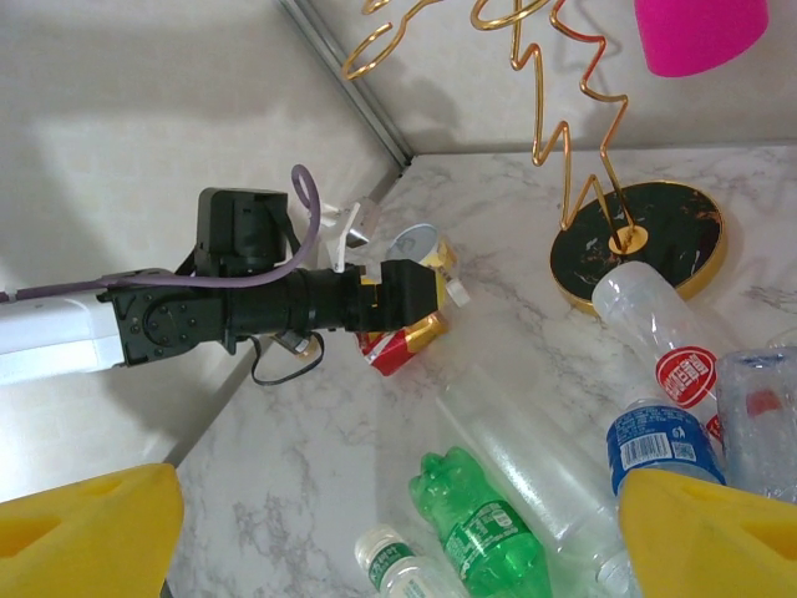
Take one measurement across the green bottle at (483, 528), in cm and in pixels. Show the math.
Actual span ≈ 5.7 cm
Opposite edges: (445, 552), (513, 510)
Span in the image = sqrt((513 - 445)^2 + (552 - 510)^2) = 80 px
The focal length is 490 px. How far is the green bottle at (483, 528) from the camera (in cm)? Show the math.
Distance from the camera = focal length * actual span / span in the image = 490 * 5.7 / 80 = 34.9 cm
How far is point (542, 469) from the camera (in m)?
0.359
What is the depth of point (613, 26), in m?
0.479
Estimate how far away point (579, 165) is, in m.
0.599
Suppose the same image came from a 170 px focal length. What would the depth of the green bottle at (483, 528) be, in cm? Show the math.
Distance from the camera = focal length * actual span / span in the image = 170 * 5.7 / 80 = 12.1 cm
